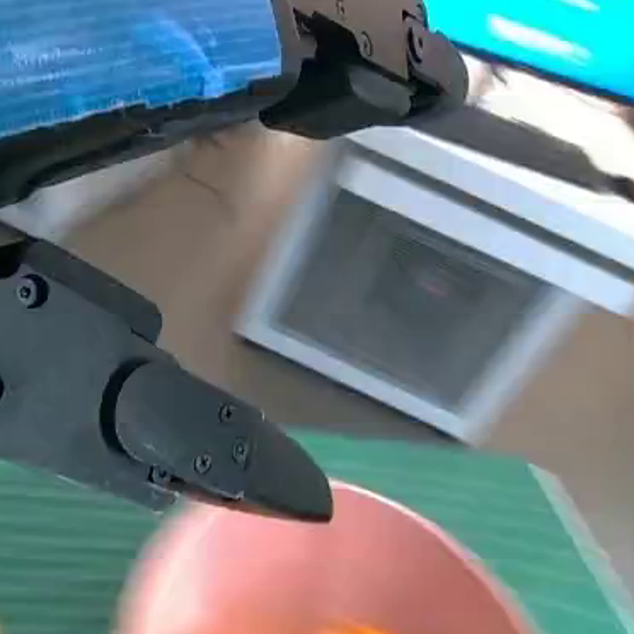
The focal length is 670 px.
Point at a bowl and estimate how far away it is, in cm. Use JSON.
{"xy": [224, 583], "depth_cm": 32.2}
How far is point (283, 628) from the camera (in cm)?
34.5
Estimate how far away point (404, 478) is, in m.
0.503
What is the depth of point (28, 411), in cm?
8.2
